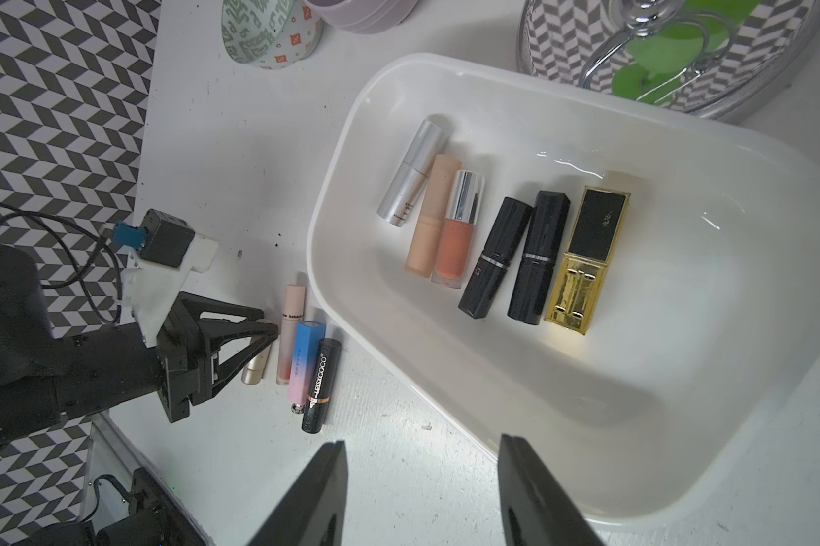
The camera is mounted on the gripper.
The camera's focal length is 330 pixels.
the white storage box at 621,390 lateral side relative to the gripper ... right
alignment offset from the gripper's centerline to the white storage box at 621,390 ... 0.119 m to the right, 0.056 m down
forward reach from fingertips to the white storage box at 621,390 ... 0.077 m
